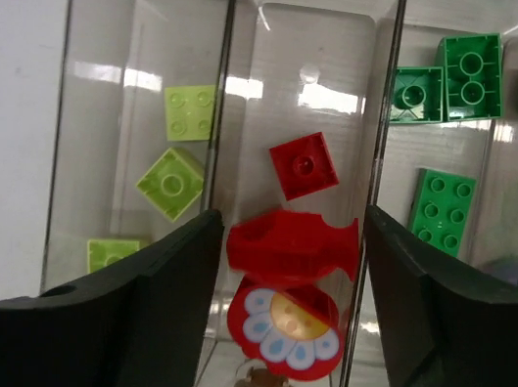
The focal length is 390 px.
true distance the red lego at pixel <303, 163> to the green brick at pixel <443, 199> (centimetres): 8.8
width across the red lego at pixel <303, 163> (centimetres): 3.1
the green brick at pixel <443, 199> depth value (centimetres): 23.2
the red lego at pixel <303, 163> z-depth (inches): 8.7
